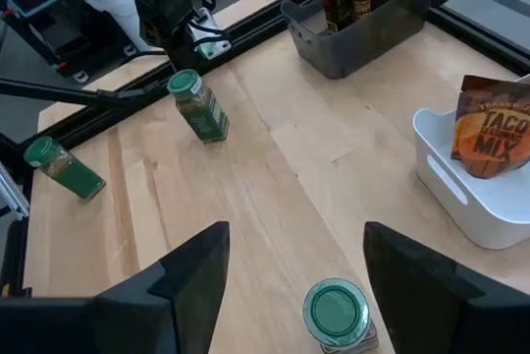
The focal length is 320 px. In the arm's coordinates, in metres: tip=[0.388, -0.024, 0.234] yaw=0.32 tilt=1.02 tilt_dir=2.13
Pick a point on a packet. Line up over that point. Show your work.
Packet: at (514, 114)
Spot straight below the gripper: (353, 313)
Gap right in the image ≈ 0.150 m
Gap up in the image ≈ 0.145 m
Image right, in the arm's axes = (cos(yaw), sin(yaw)) = (cos(0.32), sin(0.32)) = (0.949, 0.315)
Image up, in the arm's axes = (-sin(yaw), cos(yaw)) = (-0.315, 0.949)
Move = gap right × image right + gap up × image up = 0.150 × (0.949, 0.315) + 0.145 × (-0.315, 0.949) = (0.097, 0.185) m
Target = tip + move = (0.388, -0.024) + (0.097, 0.185) = (0.485, 0.161) m
Distance to move = √(0.097² + 0.185²) = 0.209 m
Lined up already (within 0.02 m)? 0.209 ≥ 0.02, so no
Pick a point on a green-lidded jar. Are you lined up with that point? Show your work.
Green-lidded jar: at (45, 155)
Spot straight below the gripper: (353, 313)
Gap right in the image ≈ -0.376 m
Gap up in the image ≈ 0.220 m
Image right, in the arm's axes = (cos(yaw), sin(yaw)) = (cos(0.32), sin(0.32)) = (0.949, 0.315)
Image up, in the arm's axes = (-sin(yaw), cos(yaw)) = (-0.315, 0.949)
Move = gap right × image right + gap up × image up = -0.376 × (0.949, 0.315) + 0.220 × (-0.315, 0.949) = (-0.426, 0.090) m
Target = tip + move = (0.388, -0.024) + (-0.426, 0.090) = (-0.038, 0.066) m
Distance to move = √((-0.426)² + 0.090²) = 0.435 m
Lined up (within 0.02 m)? 0.435 ≥ 0.02, so no
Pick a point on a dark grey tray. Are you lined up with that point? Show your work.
Dark grey tray: at (338, 53)
Spot straight below the gripper: (353, 313)
Gap right in the image ≈ 0.022 m (measured parallel to the ground, though from here the point appears left of the landing spot)
Gap up in the image ≈ 0.344 m
Image right, in the arm's axes = (cos(yaw), sin(yaw)) = (cos(0.32), sin(0.32)) = (0.949, 0.315)
Image up, in the arm's axes = (-sin(yaw), cos(yaw)) = (-0.315, 0.949)
Move = gap right × image right + gap up × image up = 0.022 × (0.949, 0.315) + 0.344 × (-0.315, 0.949) = (-0.087, 0.333) m
Target = tip + move = (0.388, -0.024) + (-0.087, 0.333) = (0.301, 0.309) m
Distance to move = √((-0.087)² + 0.333²) = 0.344 m
Lined up (within 0.02 m)? 0.344 ≥ 0.02, so no
